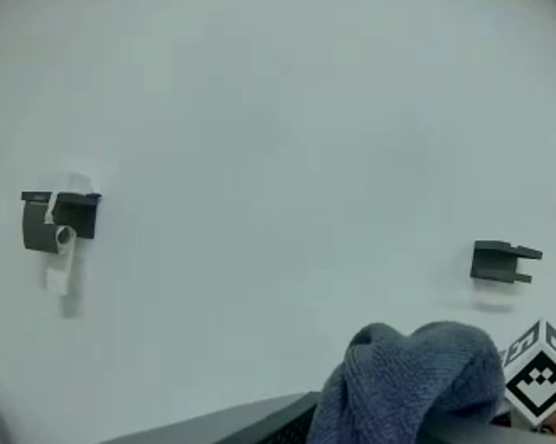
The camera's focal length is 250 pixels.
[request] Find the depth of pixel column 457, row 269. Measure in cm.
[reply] Approx. 52.5 cm.
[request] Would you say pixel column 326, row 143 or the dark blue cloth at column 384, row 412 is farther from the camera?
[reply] Pixel column 326, row 143.
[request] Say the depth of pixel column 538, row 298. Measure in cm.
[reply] Approx. 49.4 cm.
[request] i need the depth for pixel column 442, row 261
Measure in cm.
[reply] Approx. 53.0 cm.
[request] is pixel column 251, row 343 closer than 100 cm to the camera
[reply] Yes.
